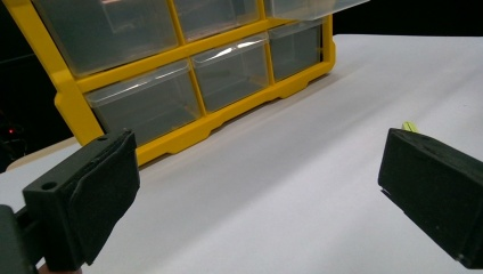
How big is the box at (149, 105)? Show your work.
Physical size: about 11.2 cm
Opposite edges: (101, 123), (193, 90)
Size in the image = sqrt((193 - 101)^2 + (123 - 90)^2) = 98 px
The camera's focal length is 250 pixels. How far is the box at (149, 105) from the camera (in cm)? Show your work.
Distance from the camera = focal length * physical size / size in the image = 250 * 11.2 / 98 = 28.6 cm
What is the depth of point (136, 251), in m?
0.203
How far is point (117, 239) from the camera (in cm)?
21.7
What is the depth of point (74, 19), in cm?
23.2
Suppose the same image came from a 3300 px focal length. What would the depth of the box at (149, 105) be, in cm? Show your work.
Distance from the camera = focal length * physical size / size in the image = 3300 * 11.2 / 98 = 377.1 cm
